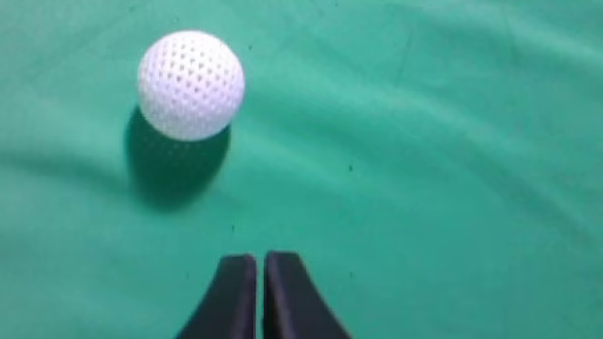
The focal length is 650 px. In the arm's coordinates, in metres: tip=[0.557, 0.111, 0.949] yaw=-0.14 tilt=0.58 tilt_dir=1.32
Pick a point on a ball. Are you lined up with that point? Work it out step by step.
Ball: at (190, 72)
Where the gripper would land: (234, 287)
Gap right in the image ≈ -0.018 m
Gap up in the image ≈ 0.073 m
Image right, in the arm's axes = (cos(yaw), sin(yaw)) = (cos(-0.14), sin(-0.14)) = (0.990, -0.140)
Image up, in the arm's axes = (-sin(yaw), cos(yaw)) = (0.140, 0.990)
Move = gap right * image right + gap up * image up = -0.018 * (0.990, -0.140) + 0.073 * (0.140, 0.990) = (-0.008, 0.075) m
Goal = tip + move = (0.557, 0.111) + (-0.008, 0.075) = (0.549, 0.186) m
Length of the move = sqrt((-0.008)^2 + 0.075^2) = 0.075 m
Lined up (within 0.02 m)? 0.075 >= 0.02, so no
